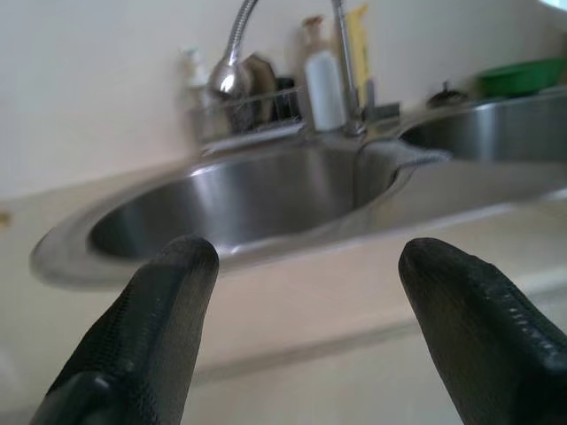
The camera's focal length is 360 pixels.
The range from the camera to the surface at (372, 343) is 6.2in.
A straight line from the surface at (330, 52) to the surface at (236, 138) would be 8.4in long.
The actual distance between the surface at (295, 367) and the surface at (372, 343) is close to 1.4in.
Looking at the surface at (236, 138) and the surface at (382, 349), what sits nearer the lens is the surface at (382, 349).
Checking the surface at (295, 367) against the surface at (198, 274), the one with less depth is the surface at (198, 274).
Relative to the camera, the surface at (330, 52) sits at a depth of 23.6in.
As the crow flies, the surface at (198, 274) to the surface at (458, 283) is 2.3in.
